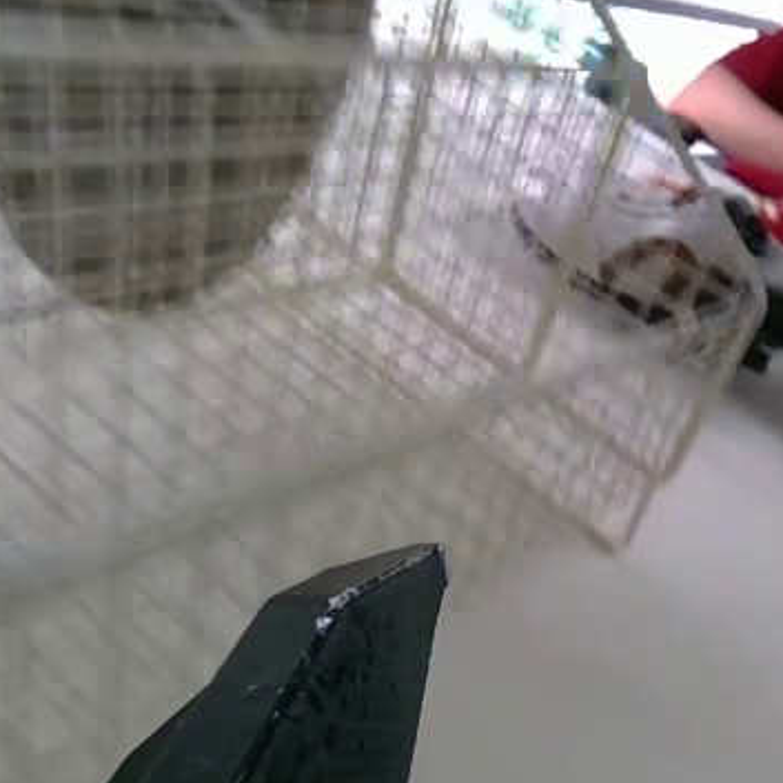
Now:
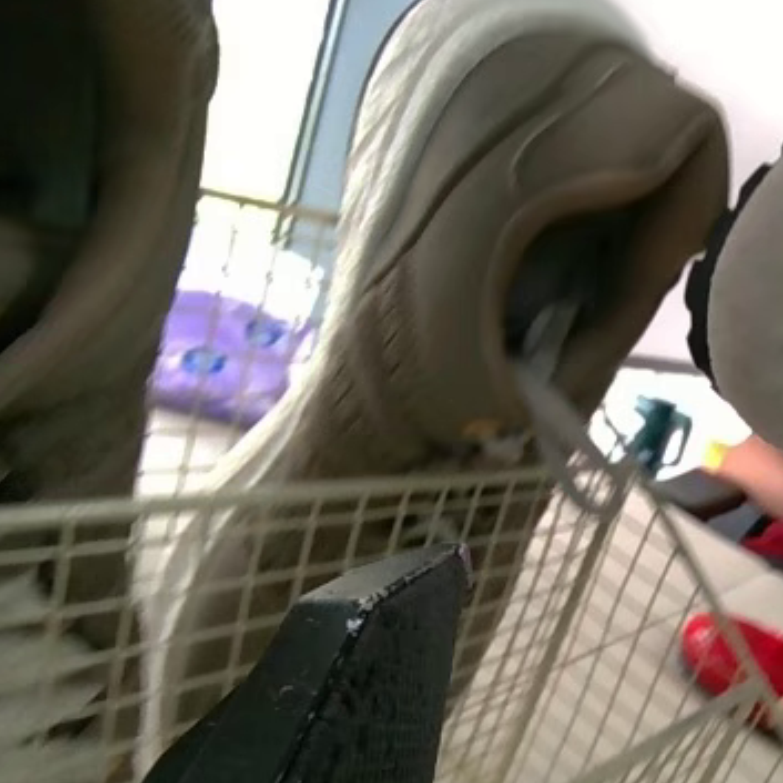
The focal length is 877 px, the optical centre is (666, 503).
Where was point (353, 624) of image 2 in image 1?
on the gripper
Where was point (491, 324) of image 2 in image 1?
out of view
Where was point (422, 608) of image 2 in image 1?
on the gripper
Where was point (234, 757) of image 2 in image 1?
on the gripper
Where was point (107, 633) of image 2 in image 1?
out of view
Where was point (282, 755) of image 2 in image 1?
on the gripper
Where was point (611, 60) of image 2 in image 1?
out of view
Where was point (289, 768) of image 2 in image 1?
on the gripper
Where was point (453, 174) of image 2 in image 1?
out of view
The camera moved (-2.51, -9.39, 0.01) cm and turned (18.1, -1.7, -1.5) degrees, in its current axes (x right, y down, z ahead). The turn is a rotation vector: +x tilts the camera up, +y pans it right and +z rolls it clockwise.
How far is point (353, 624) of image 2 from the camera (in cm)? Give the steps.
Same point in image 1: it moves with the camera, so can't triangulate
Depth by eye ~ 6.9 cm
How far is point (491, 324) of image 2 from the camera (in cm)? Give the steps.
Same point in image 1: out of view, so can't triangulate
Depth by eye ~ 20.3 cm
